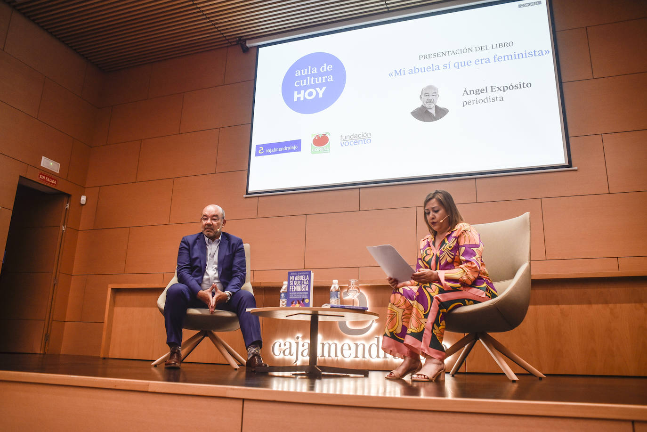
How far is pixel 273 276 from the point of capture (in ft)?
14.5

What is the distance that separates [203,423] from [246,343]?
1262 millimetres

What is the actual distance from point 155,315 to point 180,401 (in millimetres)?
2478

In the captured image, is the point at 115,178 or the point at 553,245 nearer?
the point at 553,245

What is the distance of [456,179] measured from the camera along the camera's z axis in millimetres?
4020

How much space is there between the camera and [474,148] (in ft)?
13.1

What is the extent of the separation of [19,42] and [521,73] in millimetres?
5045

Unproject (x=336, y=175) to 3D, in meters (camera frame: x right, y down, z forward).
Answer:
(0.12, -0.38, 4.36)

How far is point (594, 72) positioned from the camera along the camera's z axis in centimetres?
393

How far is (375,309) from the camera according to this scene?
341 cm

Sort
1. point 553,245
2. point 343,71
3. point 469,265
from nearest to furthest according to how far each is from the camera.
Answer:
point 469,265, point 553,245, point 343,71

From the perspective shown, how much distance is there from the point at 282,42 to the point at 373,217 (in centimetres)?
225

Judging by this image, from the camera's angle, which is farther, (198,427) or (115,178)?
(115,178)

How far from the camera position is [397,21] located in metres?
4.55

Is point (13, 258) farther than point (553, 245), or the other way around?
point (13, 258)

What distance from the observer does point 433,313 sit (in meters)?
2.26

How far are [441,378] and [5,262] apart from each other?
523 cm

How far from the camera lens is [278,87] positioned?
15.9 ft

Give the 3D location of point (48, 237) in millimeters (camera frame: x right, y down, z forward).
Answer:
(-3088, 238, 5176)

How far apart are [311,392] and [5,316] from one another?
508 cm

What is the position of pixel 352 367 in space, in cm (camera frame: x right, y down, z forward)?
(21, 108, 329)

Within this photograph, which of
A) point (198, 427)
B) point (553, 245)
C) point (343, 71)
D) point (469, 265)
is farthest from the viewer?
point (343, 71)

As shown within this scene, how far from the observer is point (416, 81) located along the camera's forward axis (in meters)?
4.30
